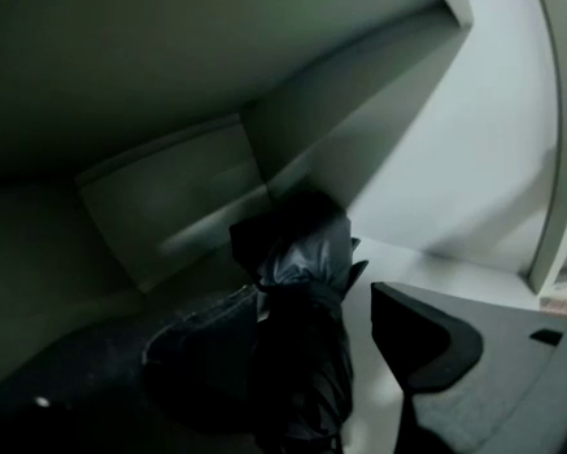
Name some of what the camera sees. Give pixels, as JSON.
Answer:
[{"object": "black folded umbrella", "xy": [306, 250]}]

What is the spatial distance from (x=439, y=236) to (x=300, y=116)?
202 millimetres

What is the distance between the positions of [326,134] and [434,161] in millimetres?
115

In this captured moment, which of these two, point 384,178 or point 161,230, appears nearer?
point 384,178

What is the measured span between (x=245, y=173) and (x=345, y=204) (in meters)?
0.207

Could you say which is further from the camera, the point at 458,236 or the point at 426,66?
the point at 458,236

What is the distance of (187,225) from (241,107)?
0.217 meters

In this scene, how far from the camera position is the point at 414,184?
14.6 centimetres

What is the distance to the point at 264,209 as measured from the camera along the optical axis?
0.395m

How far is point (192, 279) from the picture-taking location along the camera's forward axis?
0.301 metres

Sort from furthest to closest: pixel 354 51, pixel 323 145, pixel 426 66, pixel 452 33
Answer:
pixel 323 145 → pixel 354 51 → pixel 426 66 → pixel 452 33

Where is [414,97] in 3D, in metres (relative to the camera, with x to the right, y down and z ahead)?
(0.095, -0.093, 0.104)

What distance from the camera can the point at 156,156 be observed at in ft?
0.892

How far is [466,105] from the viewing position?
0.079 m

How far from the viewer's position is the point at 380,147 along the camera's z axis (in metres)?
0.152

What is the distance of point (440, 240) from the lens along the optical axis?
155mm

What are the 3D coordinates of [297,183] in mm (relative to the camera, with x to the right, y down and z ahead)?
(21, -65, 289)

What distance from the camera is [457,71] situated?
0.231ft
